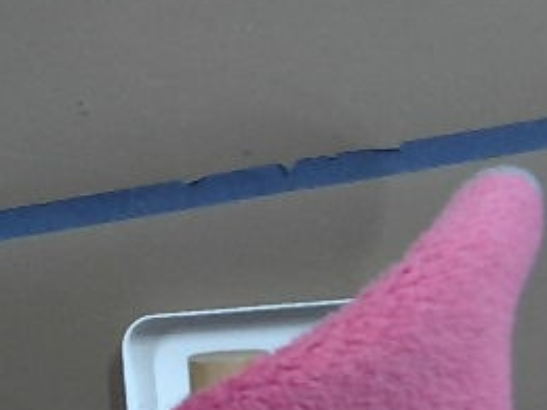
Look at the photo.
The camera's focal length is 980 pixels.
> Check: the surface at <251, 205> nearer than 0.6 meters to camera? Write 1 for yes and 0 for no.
1
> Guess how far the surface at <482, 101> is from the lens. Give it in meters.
0.320
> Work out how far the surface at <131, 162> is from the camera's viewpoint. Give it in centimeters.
31.6
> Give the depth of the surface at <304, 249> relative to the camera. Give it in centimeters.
31.5
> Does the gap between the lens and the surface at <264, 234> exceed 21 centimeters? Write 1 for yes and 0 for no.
1
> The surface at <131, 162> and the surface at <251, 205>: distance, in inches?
1.6
